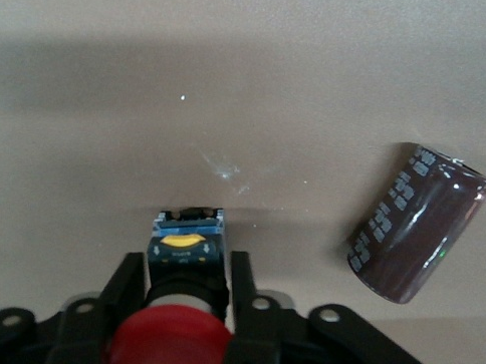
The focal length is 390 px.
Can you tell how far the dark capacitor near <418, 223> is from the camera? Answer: The range from the camera to the dark capacitor near <418, 223> is 154mm.
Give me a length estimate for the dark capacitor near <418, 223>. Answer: Based on the photo, the length of the dark capacitor near <418, 223> is estimated at 63mm.
